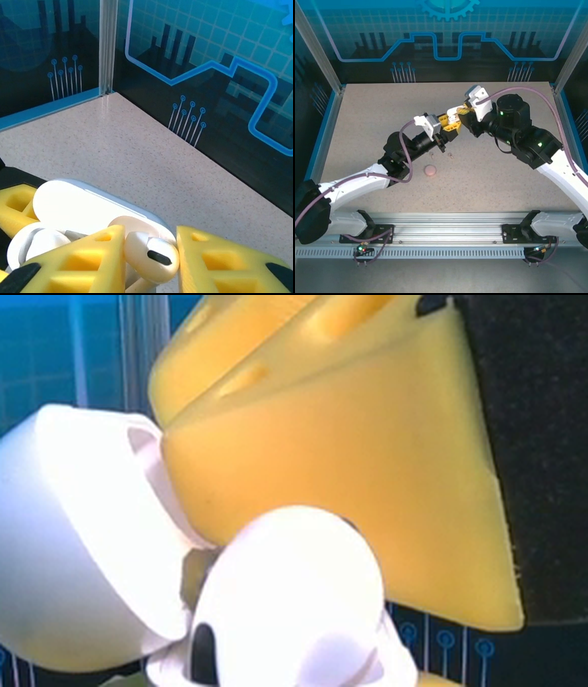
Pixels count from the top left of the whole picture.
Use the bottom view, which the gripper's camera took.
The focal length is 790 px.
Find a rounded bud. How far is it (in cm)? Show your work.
Location: (290, 594)
Endpoints: (198, 600), (382, 600)
Span in the image = 382 − 198 = 184 px
Actual span ≈ 1.5 cm
Distance from the camera = focal length × actual span ÷ span in the image = 790 × 1.5 ÷ 184 = 6.4 cm
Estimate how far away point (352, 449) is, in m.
0.07
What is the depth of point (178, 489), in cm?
8.8
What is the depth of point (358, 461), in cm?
7.5
